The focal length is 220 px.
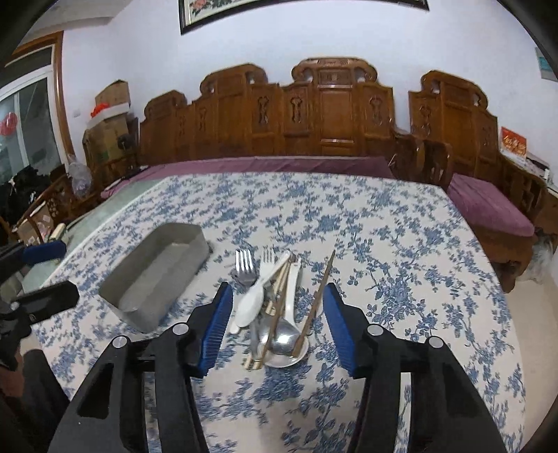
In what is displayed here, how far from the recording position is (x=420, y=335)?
0.210 meters

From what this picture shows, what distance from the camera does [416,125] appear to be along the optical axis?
950 millimetres

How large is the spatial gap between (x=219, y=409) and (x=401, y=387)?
7.87 inches

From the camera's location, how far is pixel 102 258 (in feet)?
1.342

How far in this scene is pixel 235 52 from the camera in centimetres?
106.5

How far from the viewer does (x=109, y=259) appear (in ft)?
1.325

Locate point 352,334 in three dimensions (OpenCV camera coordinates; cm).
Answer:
(3.0, 4.0, 7.7)

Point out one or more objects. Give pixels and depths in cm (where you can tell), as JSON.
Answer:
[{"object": "armchair", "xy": [488, 195]}, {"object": "table", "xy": [383, 216], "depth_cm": 43.4}, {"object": "carved wooden sofa", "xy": [314, 118], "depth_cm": 114.2}, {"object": "white plastic spoon", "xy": [253, 301], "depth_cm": 26.6}]

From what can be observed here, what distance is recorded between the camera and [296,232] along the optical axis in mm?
416

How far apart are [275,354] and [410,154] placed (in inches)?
31.81

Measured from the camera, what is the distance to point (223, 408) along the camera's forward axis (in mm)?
170

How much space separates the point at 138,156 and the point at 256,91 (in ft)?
4.186

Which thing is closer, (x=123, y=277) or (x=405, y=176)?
(x=123, y=277)

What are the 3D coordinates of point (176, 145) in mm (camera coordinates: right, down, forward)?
(-824, -734, 1511)

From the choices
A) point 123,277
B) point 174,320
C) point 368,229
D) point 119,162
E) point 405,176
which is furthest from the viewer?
point 119,162

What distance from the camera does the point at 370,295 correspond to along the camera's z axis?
277 millimetres

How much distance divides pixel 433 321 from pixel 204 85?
5.784 feet

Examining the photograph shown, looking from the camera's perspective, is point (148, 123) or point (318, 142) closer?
point (318, 142)
